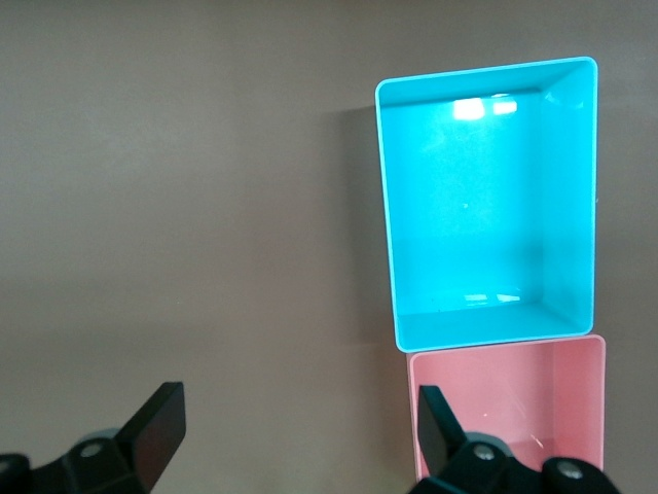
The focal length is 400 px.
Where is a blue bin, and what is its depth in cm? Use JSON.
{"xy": [487, 149], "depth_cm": 54.3}
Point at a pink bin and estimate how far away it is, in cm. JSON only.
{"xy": [531, 393], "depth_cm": 60.8}
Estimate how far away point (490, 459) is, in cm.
10.1
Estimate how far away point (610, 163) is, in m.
0.544
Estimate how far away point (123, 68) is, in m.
0.531
